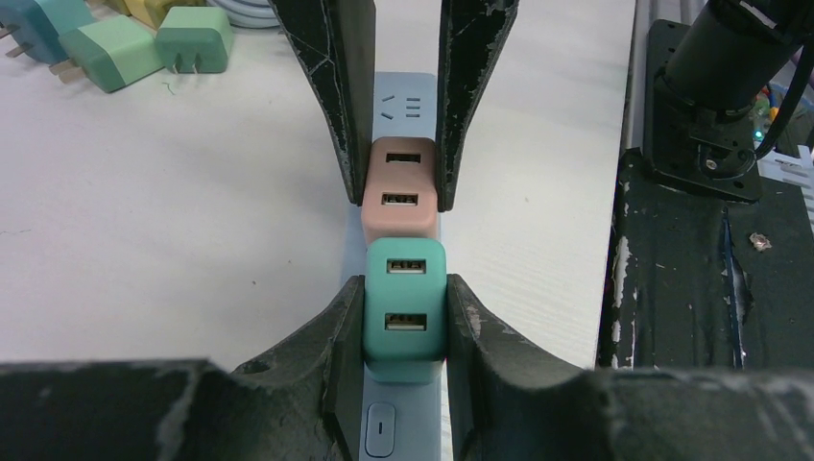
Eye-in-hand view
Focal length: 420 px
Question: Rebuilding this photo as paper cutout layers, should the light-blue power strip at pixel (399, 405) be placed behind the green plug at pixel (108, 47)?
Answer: no

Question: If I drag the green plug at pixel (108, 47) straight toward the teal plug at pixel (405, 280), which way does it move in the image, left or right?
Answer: right

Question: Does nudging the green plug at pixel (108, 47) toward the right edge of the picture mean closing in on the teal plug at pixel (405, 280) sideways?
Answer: yes

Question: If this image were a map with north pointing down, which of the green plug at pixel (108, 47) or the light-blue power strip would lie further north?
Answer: the light-blue power strip

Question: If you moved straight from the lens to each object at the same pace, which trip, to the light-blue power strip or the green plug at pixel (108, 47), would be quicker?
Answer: the light-blue power strip

